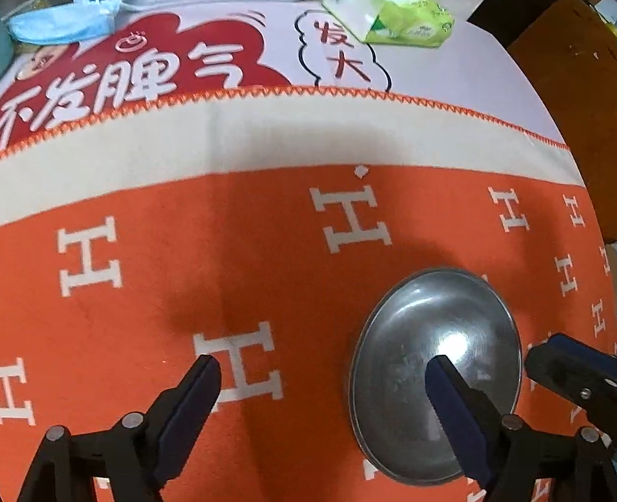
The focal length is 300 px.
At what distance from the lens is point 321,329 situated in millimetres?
170

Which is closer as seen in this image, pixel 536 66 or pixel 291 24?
pixel 291 24

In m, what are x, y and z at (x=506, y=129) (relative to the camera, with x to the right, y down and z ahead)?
(0.234, -0.153, 0.286)

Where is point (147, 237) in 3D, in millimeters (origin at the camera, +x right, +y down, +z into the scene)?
(-95, -9, 161)

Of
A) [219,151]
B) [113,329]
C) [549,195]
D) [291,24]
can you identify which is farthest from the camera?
[549,195]

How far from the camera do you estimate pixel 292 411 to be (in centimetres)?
15.2

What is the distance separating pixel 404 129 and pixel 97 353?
275 millimetres

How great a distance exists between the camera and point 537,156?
0.293 meters

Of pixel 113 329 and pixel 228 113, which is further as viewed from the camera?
pixel 228 113

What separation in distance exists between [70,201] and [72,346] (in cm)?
9.3

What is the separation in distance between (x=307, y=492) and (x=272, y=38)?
36.3 centimetres

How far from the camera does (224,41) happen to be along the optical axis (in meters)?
0.224

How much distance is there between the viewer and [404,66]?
0.882ft

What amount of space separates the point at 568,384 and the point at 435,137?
22.3 centimetres

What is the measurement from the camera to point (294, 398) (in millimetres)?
155

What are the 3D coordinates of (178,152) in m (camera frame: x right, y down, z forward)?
(-0.086, -0.067, 0.181)

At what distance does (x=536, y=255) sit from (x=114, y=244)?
0.350m

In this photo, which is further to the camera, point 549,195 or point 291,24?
point 549,195

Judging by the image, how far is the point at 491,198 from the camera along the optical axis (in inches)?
9.41

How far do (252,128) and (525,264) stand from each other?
26.1cm

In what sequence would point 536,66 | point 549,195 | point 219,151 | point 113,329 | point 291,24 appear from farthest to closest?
point 536,66 > point 549,195 > point 291,24 > point 219,151 > point 113,329

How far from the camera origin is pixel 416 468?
10.8 cm

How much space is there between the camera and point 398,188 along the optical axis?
0.213m
